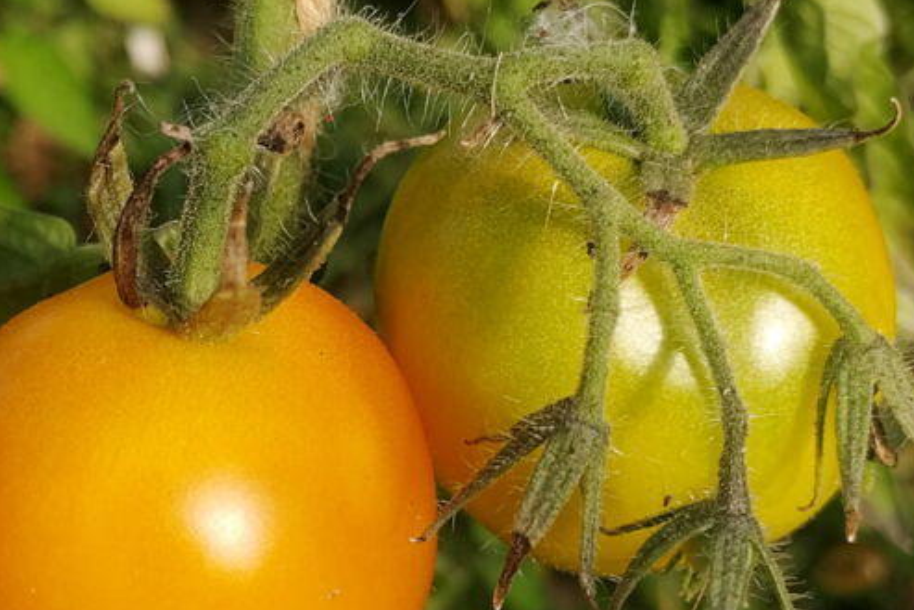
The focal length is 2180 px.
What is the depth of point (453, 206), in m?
0.224
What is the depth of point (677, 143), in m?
0.213
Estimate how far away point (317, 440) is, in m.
0.212
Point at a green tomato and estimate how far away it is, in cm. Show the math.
Location: (660, 401)
Edges: (380, 317), (892, 330)
Apparent size = √((892 - 380)² + (330 - 317)²) = 512 px
True size ≈ 5.2 cm
Distance = focal length · true size / apparent size = 2180 · 5.2 / 512 = 22.1 cm
